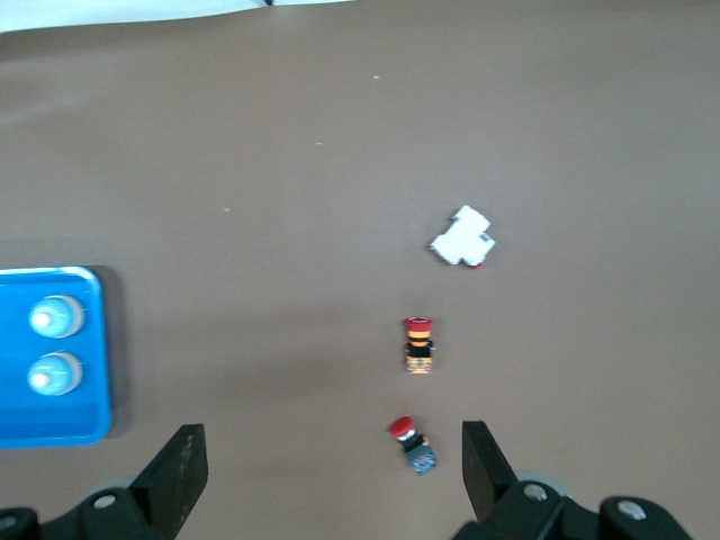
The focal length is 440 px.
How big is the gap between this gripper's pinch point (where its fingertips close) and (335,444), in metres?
0.530

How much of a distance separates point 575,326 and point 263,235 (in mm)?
477

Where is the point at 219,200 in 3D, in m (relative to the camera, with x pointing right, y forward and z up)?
(-0.211, 0.641, 0.105)

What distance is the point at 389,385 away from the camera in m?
0.647

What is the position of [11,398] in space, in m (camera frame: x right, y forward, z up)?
(-0.542, 0.666, -0.196)

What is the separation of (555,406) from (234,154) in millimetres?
602

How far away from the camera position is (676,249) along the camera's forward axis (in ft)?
2.051

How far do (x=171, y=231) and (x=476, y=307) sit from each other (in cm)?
46.5

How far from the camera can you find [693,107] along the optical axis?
61.5 centimetres

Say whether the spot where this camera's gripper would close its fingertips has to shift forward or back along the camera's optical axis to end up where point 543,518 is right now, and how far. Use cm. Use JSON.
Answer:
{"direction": "back", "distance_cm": 6.9}

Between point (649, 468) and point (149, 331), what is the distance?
0.777 meters

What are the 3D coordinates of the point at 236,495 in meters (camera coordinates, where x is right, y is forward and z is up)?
(-0.193, 0.662, -0.343)

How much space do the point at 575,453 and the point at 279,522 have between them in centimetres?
45.9

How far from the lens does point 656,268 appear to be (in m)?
0.628

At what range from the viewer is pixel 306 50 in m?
0.628

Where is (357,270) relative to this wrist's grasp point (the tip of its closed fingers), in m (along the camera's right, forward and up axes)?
(0.003, 0.476, 0.062)

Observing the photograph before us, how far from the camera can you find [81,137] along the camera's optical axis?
64.3 cm

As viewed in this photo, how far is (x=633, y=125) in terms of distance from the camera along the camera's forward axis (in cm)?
61.9

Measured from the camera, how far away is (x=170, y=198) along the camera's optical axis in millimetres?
644

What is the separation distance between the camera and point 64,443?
64.0cm

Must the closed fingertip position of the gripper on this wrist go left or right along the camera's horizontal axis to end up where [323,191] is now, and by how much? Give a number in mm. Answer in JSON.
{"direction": "left", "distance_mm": 47}

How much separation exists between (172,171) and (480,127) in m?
0.456
